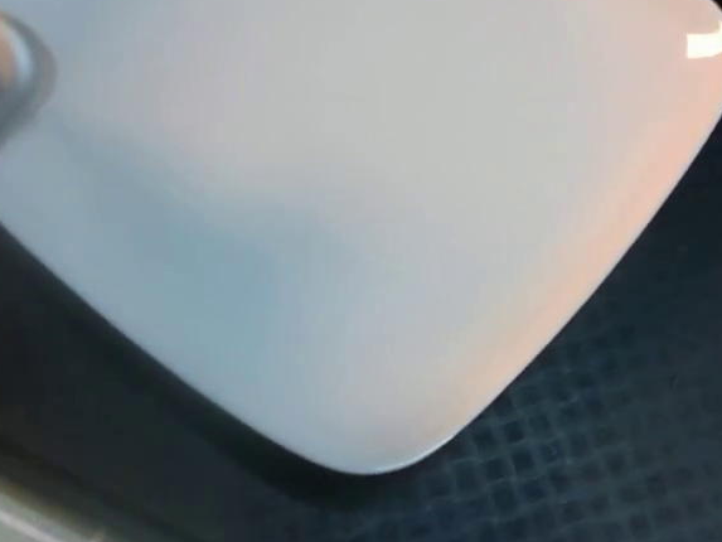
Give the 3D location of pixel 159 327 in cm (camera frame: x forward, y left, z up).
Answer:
(38.8, 6.7, -1.9)

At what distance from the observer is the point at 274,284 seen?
395 millimetres

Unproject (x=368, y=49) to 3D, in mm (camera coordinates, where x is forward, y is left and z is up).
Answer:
(429, -3, 82)

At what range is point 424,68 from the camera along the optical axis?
16.85 inches

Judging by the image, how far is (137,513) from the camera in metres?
0.371

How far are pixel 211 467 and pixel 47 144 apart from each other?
12.6 cm

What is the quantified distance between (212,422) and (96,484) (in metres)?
0.041

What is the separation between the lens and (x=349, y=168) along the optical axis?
413 mm

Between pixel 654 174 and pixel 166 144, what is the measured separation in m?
0.174

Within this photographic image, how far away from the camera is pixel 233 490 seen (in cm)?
37.7

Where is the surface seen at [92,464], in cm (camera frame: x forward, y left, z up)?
(37.7, 8.7, -6.3)

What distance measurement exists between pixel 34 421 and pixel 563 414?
17.8 centimetres

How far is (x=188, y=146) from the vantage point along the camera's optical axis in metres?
0.411

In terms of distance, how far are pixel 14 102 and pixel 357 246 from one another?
0.157m

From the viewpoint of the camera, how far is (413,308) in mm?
393

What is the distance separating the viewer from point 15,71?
0.264 meters

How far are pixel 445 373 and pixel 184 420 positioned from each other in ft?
0.291

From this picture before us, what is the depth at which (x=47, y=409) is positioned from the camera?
38.2 centimetres
